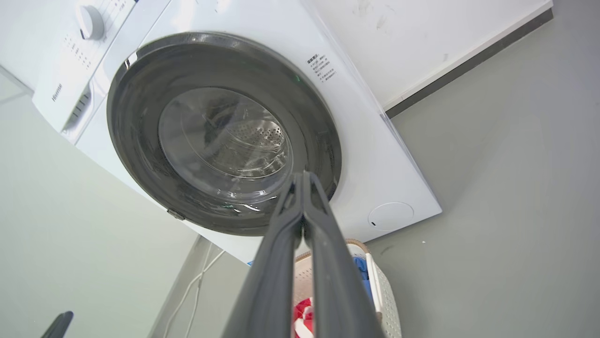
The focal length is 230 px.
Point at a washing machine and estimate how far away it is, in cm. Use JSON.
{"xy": [207, 94], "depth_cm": 43.6}
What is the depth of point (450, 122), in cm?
80.3
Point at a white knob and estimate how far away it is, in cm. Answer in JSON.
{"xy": [90, 20], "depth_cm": 37.1}
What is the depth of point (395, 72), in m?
0.93
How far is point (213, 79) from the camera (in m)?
0.39
